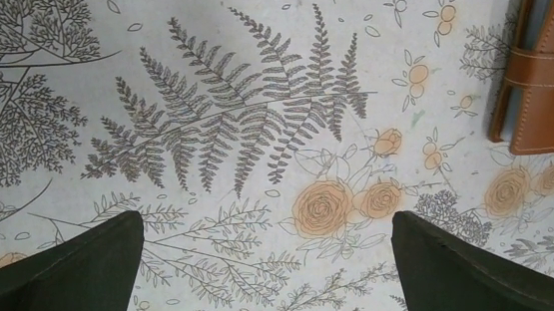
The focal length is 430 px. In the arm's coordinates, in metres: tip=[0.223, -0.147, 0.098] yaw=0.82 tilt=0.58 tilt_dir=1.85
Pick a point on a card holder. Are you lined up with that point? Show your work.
Card holder: at (545, 111)
Where the gripper would land: (217, 135)
Gap right in the picture ≈ 0.201 m
Gap up in the picture ≈ 0.002 m
Picture right, in the arm's axes = (cos(yaw), sin(yaw)) = (cos(0.82), sin(0.82)) = (0.682, 0.731)
Picture up, in the arm's axes = (-sin(yaw), cos(yaw)) = (-0.731, 0.682)
Move = gap right × picture right + gap up × picture up = 0.201 × (0.682, 0.731) + 0.002 × (-0.731, 0.682) = (0.136, 0.148) m
Target = tip + move = (0.223, -0.147) + (0.136, 0.148) = (0.359, 0.001) m
Distance to move = √(0.136² + 0.148²) = 0.201 m
Lined up (within 0.02 m)? 0.201 ≥ 0.02, so no
